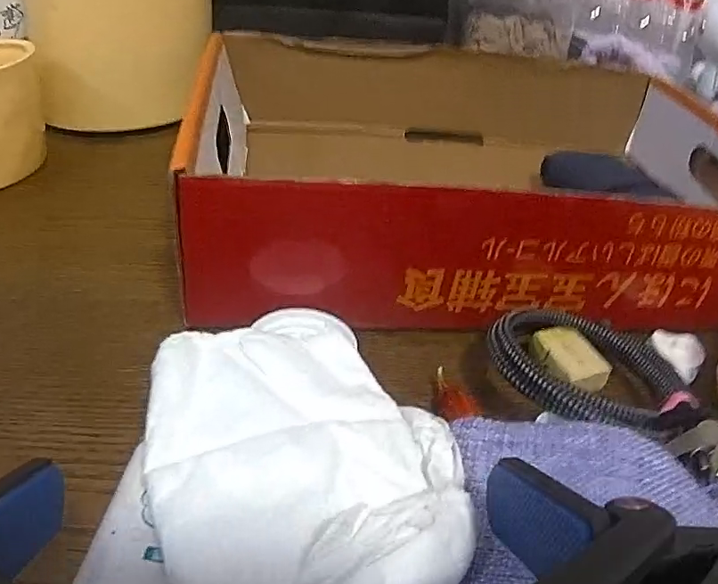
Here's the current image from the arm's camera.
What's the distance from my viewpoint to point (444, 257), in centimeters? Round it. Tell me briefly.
Point (444, 257) sits about 25 cm away.
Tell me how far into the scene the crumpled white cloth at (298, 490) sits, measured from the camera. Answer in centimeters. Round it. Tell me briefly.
Depth: 14 cm.
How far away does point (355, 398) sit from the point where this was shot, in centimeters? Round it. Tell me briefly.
The camera is 17 cm from point (355, 398).
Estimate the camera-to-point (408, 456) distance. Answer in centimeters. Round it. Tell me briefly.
About 16 cm from the camera.
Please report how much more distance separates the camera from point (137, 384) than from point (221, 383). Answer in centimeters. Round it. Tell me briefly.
Around 7 cm deeper.
